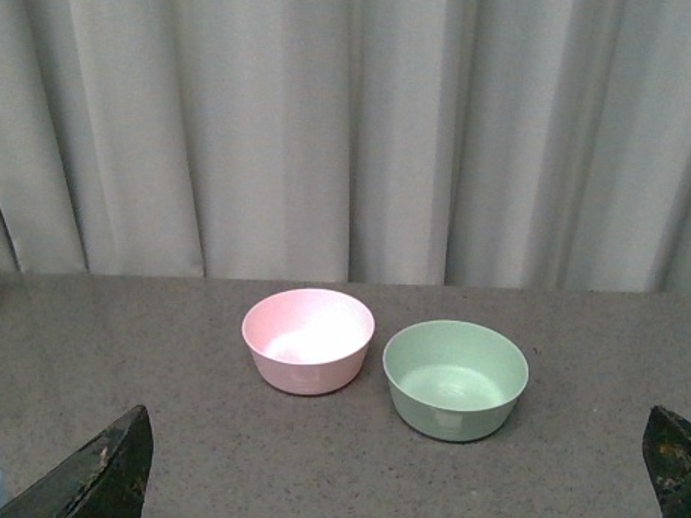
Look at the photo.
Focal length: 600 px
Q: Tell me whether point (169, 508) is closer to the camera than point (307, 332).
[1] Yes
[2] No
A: [1]
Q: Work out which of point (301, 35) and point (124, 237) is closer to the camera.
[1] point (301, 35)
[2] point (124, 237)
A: [1]
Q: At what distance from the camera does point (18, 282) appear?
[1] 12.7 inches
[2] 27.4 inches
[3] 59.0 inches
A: [2]
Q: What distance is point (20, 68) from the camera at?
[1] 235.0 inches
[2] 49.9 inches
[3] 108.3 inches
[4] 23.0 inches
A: [4]
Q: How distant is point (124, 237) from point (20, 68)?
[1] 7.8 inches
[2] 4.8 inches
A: [1]
